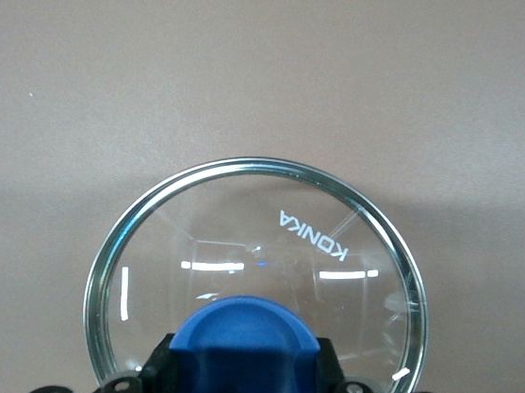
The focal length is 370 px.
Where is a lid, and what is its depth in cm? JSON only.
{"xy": [274, 230], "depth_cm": 25.9}
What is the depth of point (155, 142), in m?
0.264
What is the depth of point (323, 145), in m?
0.263
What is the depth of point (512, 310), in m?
0.274
